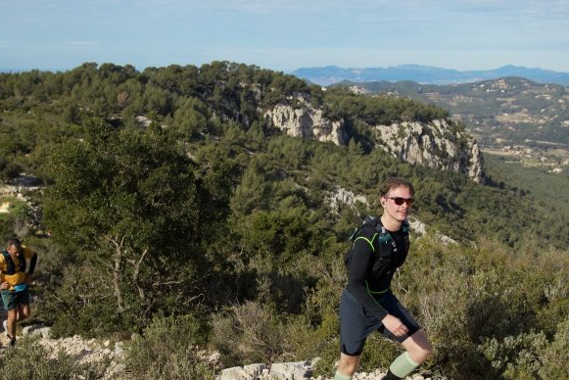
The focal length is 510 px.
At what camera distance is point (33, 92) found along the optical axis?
1924 inches

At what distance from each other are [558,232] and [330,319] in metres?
56.0

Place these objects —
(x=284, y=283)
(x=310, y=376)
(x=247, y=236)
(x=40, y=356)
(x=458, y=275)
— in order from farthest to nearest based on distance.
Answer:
(x=247, y=236) → (x=284, y=283) → (x=458, y=275) → (x=310, y=376) → (x=40, y=356)

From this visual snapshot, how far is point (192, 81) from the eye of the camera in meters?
59.2

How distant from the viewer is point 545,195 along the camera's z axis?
76.9 m

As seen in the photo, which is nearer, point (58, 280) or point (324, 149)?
point (58, 280)

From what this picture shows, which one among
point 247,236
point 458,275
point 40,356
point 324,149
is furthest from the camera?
point 324,149

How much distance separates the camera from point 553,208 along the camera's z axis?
6654 centimetres

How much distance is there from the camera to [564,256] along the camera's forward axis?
10.4 metres

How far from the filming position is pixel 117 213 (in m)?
6.30

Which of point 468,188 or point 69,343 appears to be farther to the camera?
point 468,188

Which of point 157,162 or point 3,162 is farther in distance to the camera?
point 3,162

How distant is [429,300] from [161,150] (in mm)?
3889

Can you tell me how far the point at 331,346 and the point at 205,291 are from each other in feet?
8.82

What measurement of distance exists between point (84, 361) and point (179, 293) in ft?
5.38

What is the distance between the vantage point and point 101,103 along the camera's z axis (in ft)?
145

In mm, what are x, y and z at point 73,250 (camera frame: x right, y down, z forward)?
(-2834, 817, 6803)

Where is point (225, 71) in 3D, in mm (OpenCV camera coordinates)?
(-7636, -15385, 66734)

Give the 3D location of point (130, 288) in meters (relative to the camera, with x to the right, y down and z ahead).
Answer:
(-2.06, 1.33, 6.76)

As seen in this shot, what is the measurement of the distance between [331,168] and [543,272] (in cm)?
4105

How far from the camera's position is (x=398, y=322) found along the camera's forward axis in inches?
134

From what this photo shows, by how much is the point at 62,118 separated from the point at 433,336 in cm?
3830

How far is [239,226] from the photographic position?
11563mm
